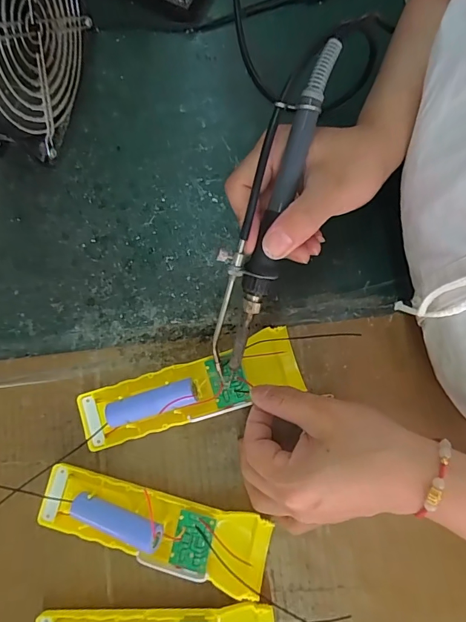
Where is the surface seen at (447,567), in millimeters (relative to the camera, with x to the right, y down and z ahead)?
(149, 179, 290)

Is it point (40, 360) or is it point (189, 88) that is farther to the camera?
point (189, 88)

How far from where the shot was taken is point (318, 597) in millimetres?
287

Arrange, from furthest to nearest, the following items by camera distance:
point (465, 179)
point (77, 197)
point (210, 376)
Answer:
point (77, 197), point (210, 376), point (465, 179)

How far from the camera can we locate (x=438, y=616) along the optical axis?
11.18 inches

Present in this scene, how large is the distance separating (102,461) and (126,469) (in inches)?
0.75

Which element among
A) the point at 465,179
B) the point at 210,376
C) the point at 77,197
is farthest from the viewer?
the point at 77,197

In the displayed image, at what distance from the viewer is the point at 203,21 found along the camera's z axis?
35.3 cm

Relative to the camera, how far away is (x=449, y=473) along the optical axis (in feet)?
0.700

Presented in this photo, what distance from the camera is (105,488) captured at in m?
0.290

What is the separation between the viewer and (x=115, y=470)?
0.993ft

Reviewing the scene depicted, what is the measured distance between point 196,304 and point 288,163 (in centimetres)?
13.1

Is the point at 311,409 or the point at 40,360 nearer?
the point at 311,409

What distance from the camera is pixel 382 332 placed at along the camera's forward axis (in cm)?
32.0

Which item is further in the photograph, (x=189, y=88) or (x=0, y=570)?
(x=189, y=88)

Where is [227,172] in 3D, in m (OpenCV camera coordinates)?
(-0.005, -0.115, 0.344)

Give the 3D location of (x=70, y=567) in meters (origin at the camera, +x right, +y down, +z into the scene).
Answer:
(-0.116, 0.183, 0.294)

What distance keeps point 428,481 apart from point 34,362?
27.4 centimetres

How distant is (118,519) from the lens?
0.268m

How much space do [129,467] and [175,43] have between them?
1.140ft

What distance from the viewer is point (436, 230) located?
0.795 feet

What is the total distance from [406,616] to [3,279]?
1.258ft

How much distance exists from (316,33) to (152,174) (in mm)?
205
